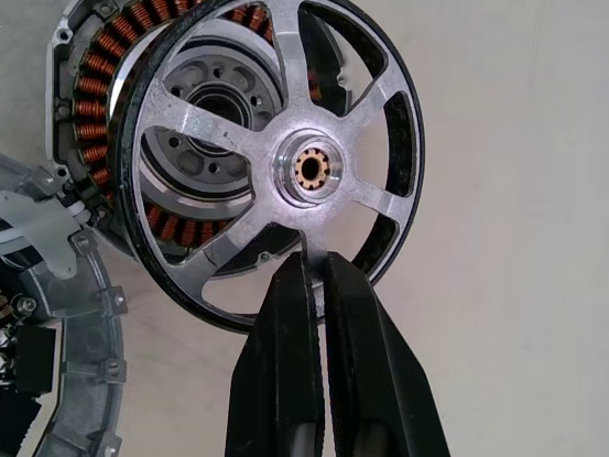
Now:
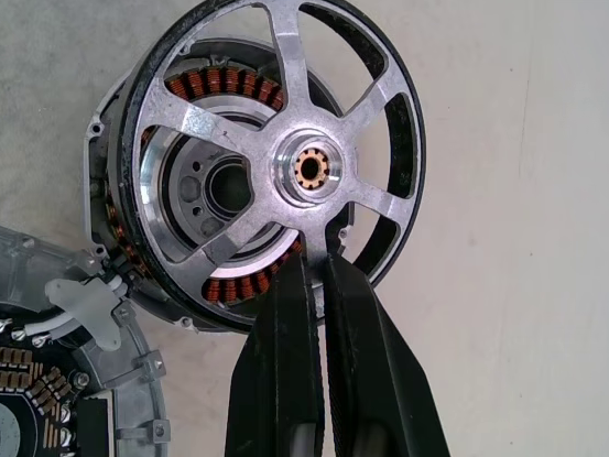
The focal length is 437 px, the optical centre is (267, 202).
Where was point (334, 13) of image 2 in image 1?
on the gripper
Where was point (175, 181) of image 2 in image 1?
hidden
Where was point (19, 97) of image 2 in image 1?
out of view
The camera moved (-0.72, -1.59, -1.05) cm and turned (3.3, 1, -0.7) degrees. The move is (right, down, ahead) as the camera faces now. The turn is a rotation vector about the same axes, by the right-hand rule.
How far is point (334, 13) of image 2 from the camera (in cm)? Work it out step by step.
Same point in image 1: it moves with the camera, so can't triangulate
Depth ≈ 9.8 cm
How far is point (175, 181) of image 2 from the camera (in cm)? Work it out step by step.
Same point in image 1: hidden, so can't triangulate
Depth ≈ 11.3 cm
